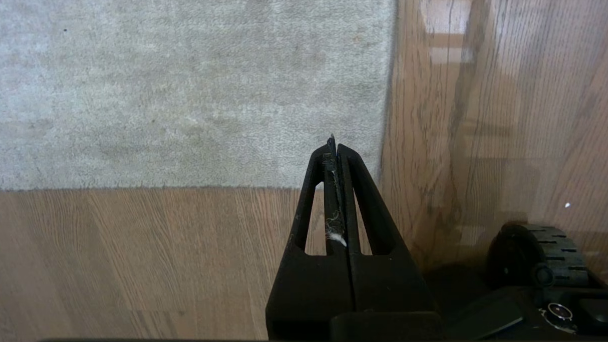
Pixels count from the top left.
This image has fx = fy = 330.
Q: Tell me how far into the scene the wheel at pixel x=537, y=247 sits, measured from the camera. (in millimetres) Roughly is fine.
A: approximately 438mm
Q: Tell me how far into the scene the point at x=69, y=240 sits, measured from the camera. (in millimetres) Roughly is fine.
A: approximately 593mm
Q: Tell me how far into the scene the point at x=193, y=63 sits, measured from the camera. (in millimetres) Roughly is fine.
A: approximately 436mm
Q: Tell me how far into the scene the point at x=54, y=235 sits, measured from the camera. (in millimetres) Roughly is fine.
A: approximately 591mm
